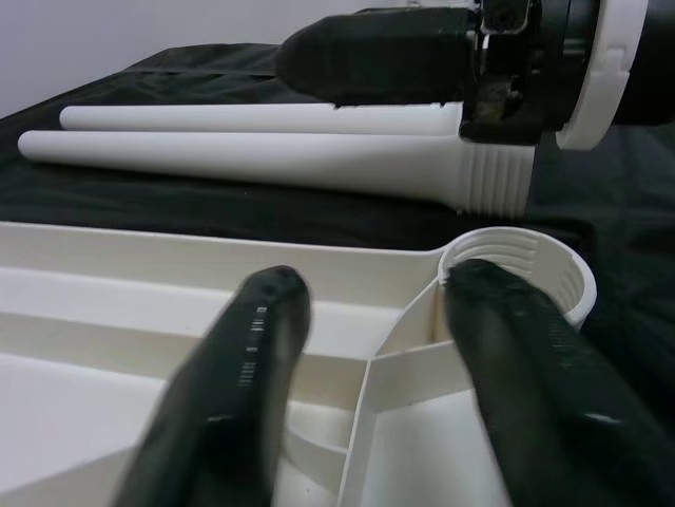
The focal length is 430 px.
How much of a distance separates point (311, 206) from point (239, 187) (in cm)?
6.0

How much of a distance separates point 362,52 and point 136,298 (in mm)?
158

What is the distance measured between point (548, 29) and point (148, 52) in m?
0.628

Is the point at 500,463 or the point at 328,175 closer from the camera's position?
the point at 500,463

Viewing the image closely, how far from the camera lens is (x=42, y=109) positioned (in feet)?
1.587

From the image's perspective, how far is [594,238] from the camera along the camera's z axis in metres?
0.225

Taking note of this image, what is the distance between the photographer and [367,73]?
14.4 centimetres

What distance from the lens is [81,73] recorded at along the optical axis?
1.742 ft

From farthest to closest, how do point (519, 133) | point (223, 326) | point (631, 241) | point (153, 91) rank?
point (153, 91)
point (631, 241)
point (519, 133)
point (223, 326)

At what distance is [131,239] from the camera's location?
0.734 ft

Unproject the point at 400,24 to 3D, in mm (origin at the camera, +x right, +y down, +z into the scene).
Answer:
(20, -71, 135)

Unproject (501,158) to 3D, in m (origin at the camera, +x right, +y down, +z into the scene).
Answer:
(0.081, -0.047, 0.214)

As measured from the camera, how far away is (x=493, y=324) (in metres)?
0.075

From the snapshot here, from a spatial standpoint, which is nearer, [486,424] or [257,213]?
[486,424]

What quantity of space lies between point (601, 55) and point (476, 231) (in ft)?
0.221

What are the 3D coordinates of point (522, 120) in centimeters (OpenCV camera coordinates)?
(5.8, -4.1, 13.6)

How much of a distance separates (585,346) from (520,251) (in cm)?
9.8

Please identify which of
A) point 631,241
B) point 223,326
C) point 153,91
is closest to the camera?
point 223,326

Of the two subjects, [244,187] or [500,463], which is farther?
[244,187]

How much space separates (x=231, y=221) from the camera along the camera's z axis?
0.863 feet

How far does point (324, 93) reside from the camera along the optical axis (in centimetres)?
15.2

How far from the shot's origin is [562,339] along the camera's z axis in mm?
65

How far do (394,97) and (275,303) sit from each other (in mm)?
97
